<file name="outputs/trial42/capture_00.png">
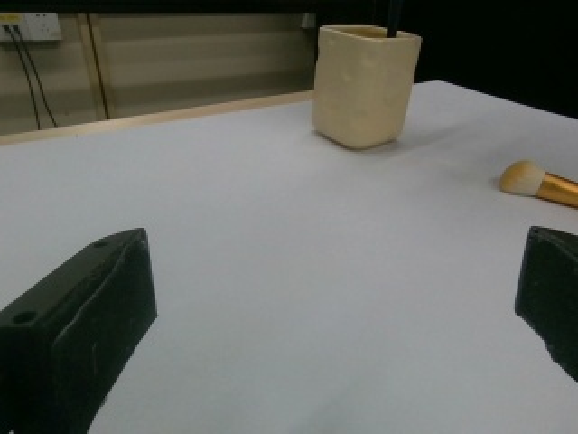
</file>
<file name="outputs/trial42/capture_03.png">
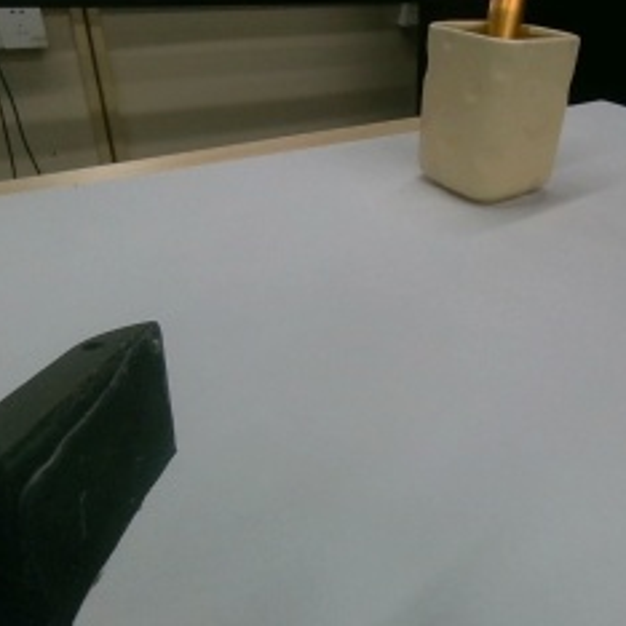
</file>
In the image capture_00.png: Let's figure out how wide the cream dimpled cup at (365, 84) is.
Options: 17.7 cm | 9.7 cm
9.7 cm
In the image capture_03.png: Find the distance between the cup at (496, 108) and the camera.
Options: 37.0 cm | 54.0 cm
37.0 cm
